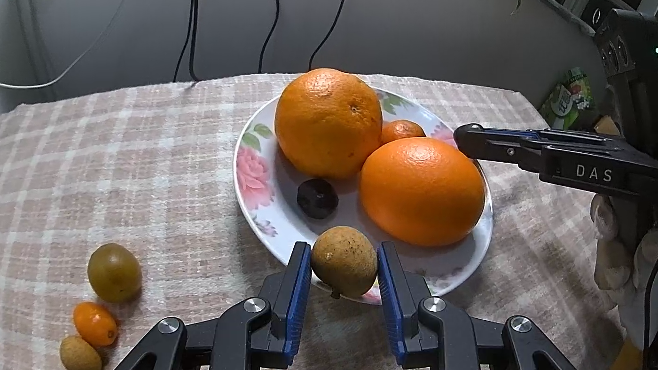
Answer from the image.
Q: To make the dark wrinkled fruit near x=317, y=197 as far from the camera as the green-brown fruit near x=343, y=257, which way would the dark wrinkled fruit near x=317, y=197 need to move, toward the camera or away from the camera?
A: toward the camera
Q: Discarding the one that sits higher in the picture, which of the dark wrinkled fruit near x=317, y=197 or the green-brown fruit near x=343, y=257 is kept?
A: the green-brown fruit
